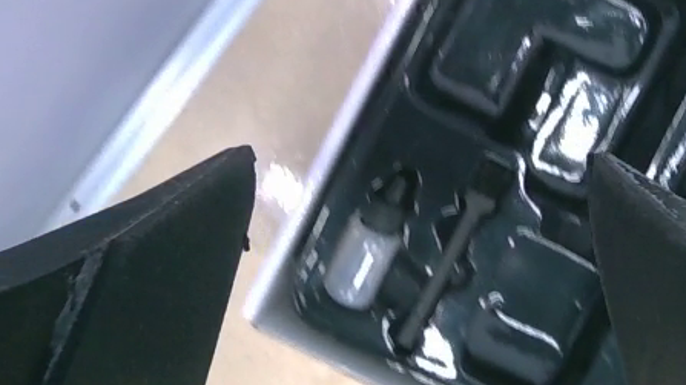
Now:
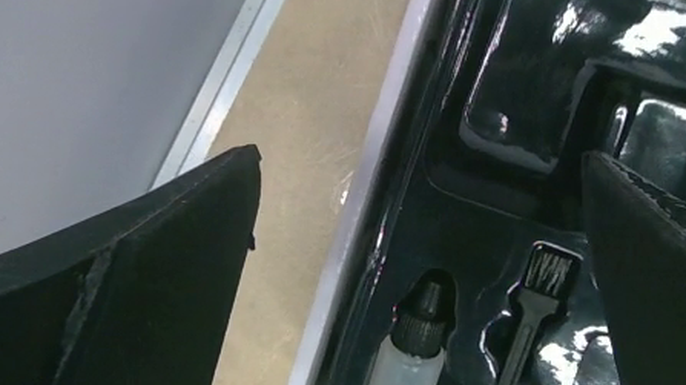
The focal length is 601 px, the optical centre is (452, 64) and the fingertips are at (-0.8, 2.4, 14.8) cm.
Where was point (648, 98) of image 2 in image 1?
[580, 67]
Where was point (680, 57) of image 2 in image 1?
[608, 39]
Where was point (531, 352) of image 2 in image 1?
[469, 239]
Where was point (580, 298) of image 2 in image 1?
[511, 202]
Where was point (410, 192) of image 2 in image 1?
[394, 106]
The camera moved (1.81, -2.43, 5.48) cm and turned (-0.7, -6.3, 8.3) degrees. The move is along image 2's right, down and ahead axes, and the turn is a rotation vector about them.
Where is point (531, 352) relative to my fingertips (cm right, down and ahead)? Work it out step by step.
In image 1: (469, 239)
Lens distortion: small
Corrected for the turn = (469, 239) rotated by (0.7, 6.3, -8.3) degrees = (560, 224)
Parallax in y = 224 - 352 = -128 px
Pixels from centre = 224 - 64 = 160 px
Depth = (focal length * move down - pixels from centre * move ahead) / parallax = (601 * (-2.43) - 160 * 5.48) / (-128) = (-1460.43 - 876.8) / (-128) = -2337.23 / (-128) = 18.3 cm
Right of the camera = (x - centre x) * depth / focal length = (531 - 452) * 18.3 / 601 = 2.4 cm
Down from the camera = (y - centre y) * depth / focal length = (352 - 64) * 18.3 / 601 = 8.8 cm
Offset = (right, down, depth) - fingertips = (2.4, 8.8, 18.3) - (-0.8, 2.4, 14.8) = (3.2, 6.4, 3.5) cm
Is that point where the fingertips would close? no
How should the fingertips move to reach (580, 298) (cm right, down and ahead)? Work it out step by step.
In image 1: (511, 202)
Lens distortion: small
Corrected for the turn = (511, 202) rotated by (0.7, 6.3, -8.3) degrees = (598, 182)
Parallax in y = 182 - 298 = -116 px
Pixels from centre = 182 - 64 = 118 px
Depth = (focal length * move down - pixels from centre * move ahead) / parallax = (601 * (-2.43) - 118 * 5.48) / (-116) = (-1460.43 - 646.64) / (-116) = -2107.07 / (-116) = 18.2 cm
Right of the camera = (x - centre x) * depth / focal length = (580 - 452) * 18.2 / 601 = 3.9 cm
Down from the camera = (y - centre y) * depth / focal length = (298 - 64) * 18.2 / 601 = 7.1 cm
Offset = (right, down, depth) - fingertips = (3.9, 7.1, 18.2) - (-0.8, 2.4, 14.8) = (4.7, 4.7, 3.4) cm
Is that point where the fingertips would close? no
